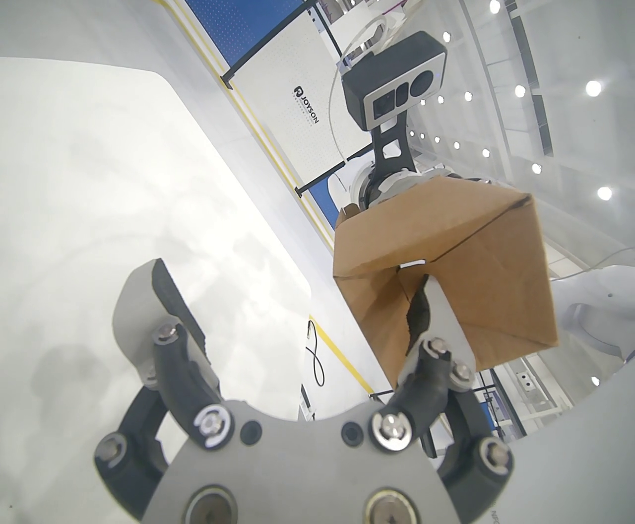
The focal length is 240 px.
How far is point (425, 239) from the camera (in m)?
0.09
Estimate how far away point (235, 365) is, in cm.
32.5
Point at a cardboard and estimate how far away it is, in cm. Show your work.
Pixel: (477, 237)
Endpoints: (343, 296), (545, 256)
Span in pixels = √((545 − 343)² + (296 − 256)²) = 206 px
True span ≈ 8.1 cm
Depth = focal length × true span / span in pixels = 240 × 8.1 / 206 = 9.4 cm
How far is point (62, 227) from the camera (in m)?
0.21
